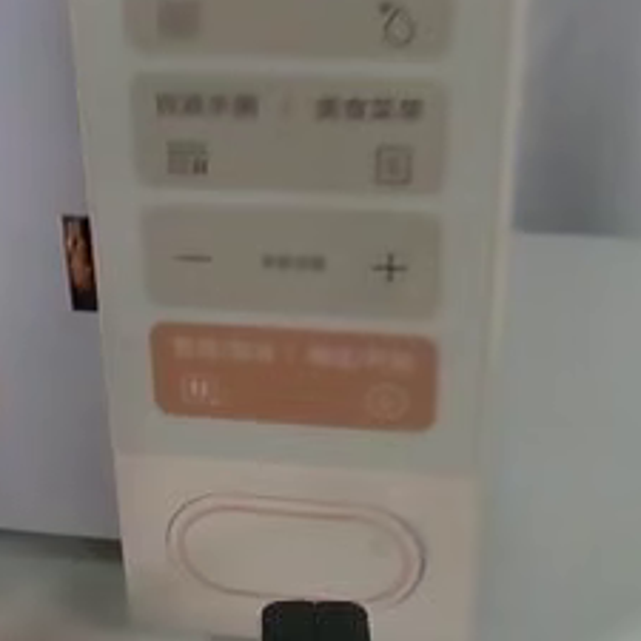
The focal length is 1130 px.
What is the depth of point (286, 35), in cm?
20.0
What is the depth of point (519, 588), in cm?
29.7
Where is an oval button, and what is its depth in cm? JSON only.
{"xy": [300, 548], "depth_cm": 25.1}
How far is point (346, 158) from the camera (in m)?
0.21
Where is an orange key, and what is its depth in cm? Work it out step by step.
Position in the image: (294, 383)
Edge pixels: (152, 366), (437, 385)
Size in the image = √((437 − 152)² + (385 − 366)²) = 286 px
True size ≈ 5.9 cm
Depth = focal length × true size / size in the image = 1130 × 5.9 / 286 = 23.3 cm
